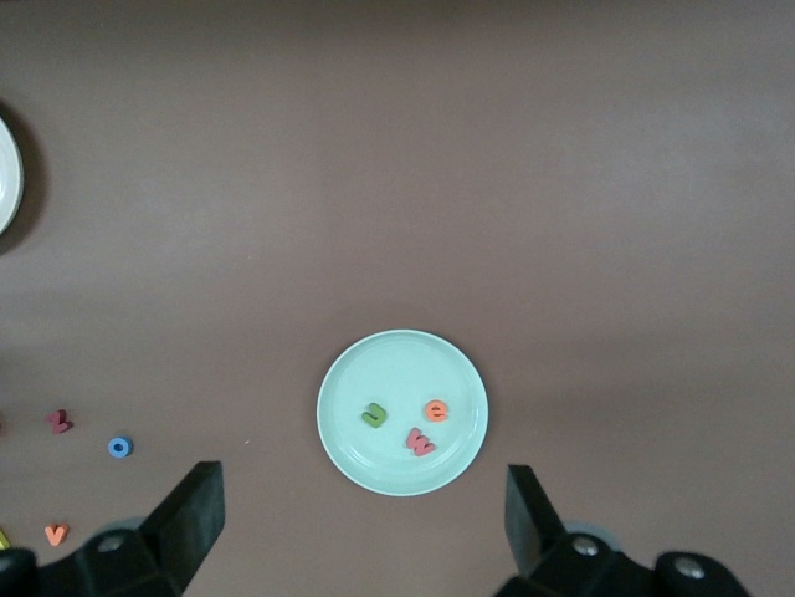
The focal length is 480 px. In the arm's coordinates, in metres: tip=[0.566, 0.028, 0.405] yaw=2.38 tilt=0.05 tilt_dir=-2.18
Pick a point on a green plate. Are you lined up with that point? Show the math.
Green plate: pixel (373, 467)
Going straight down, the gripper lands at: (390, 332)
Gap right in the image ≈ -0.025 m
Gap up in the image ≈ -0.165 m
Image right, in the arm's axes = (cos(yaw), sin(yaw)) = (cos(2.38), sin(2.38)) = (-0.724, 0.690)
Image up, in the arm's axes = (-sin(yaw), cos(yaw)) = (-0.690, -0.724)
Move = gap right · image right + gap up · image up = -0.025 · (-0.724, 0.690) + (-0.165) · (-0.690, -0.724) = (0.132, 0.102) m
Target = tip + move = (0.566, 0.028) + (0.132, 0.102) = (0.698, 0.130) m
Distance to move = √(0.132² + 0.102²) = 0.167 m
Lined up (within 0.02 m)? 0.167 ≥ 0.02, so no
